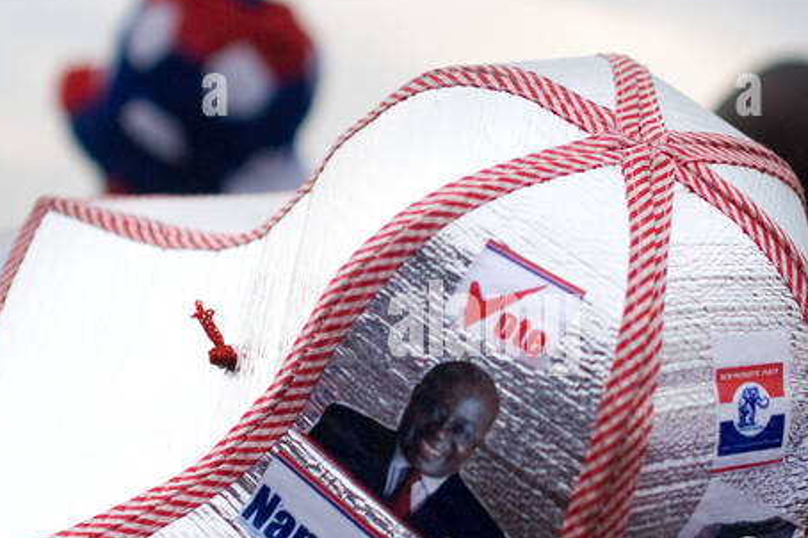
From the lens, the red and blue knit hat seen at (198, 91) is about 1.34 m away.
